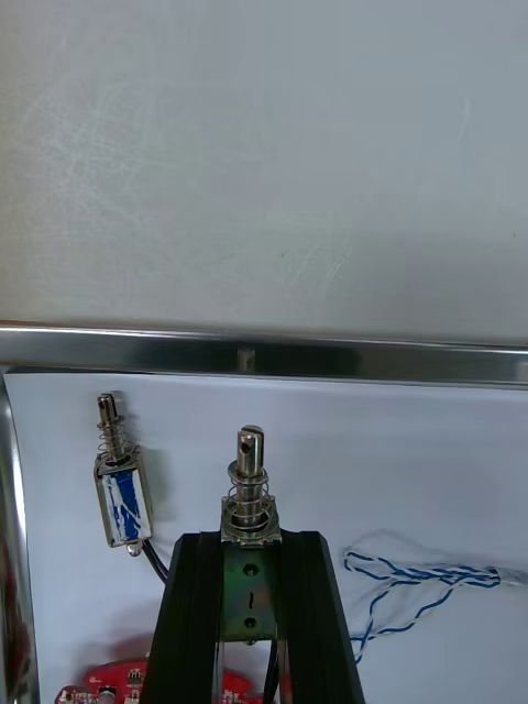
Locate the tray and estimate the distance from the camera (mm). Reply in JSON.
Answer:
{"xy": [265, 354], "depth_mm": 147}

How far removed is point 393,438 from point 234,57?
137 millimetres

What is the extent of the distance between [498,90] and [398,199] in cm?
4.4

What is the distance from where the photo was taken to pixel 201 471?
0.520ft

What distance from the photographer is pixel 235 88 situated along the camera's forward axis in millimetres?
130

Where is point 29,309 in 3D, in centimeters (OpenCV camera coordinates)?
(-7.4, -1.1, 14.3)

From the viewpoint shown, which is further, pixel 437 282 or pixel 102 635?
pixel 102 635

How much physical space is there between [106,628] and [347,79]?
0.727 ft

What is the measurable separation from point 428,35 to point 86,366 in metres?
0.149

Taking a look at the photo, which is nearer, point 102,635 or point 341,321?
point 341,321

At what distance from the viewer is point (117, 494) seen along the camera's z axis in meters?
0.144

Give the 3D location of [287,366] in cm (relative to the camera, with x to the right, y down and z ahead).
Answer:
(1.2, 0.9, 14.8)

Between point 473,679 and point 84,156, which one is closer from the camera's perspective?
point 84,156

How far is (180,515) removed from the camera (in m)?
0.163

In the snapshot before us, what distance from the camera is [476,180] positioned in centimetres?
14.0

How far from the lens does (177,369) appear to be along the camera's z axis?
0.480ft

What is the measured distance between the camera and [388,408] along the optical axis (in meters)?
0.156

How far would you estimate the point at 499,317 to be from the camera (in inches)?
6.00
